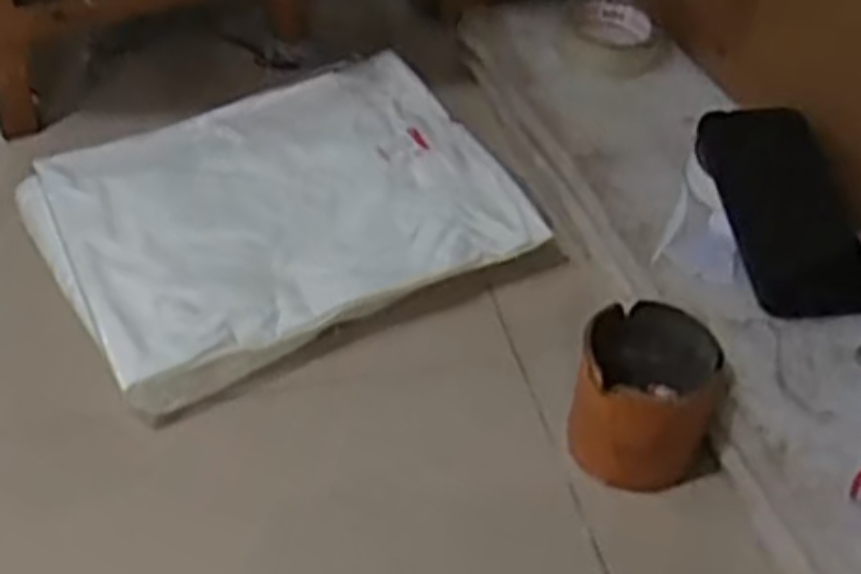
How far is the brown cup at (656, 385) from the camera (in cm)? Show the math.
Edge pixels: (643, 300), (643, 493)
Real span ~ 12.1 cm
Span in pixels = 493 - 300 = 193 px
Focal length ~ 1050 px
Distance = focal length * real span / span in pixels = 1050 * 12.1 / 193 = 65.8 cm
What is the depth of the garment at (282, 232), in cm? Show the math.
Edge pixels: (69, 307), (464, 127)
Real span ~ 35.2 cm
Span in pixels = sqrt((464 - 69)**2 + (307 - 127)**2) = 434 px
Distance = focal length * real span / span in pixels = 1050 * 35.2 / 434 = 85.2 cm
